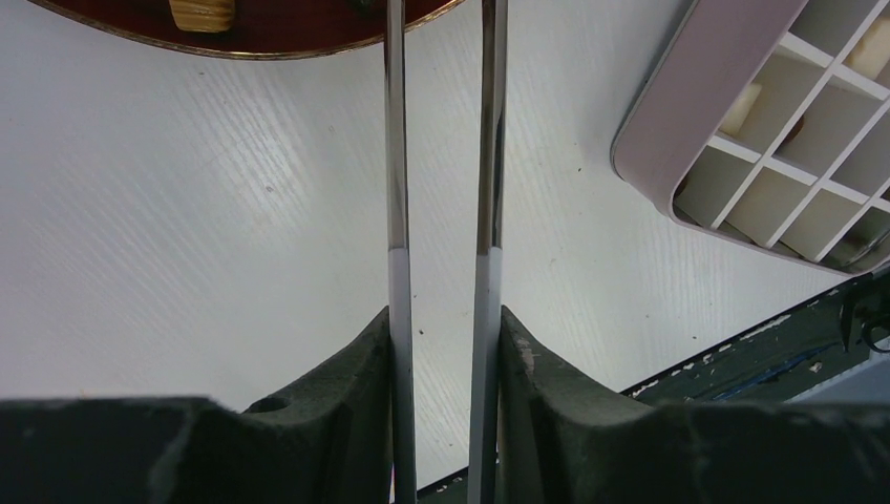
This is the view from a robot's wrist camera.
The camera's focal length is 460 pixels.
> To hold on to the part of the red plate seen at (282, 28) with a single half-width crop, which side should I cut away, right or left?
right
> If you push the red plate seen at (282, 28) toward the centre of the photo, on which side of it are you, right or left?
left
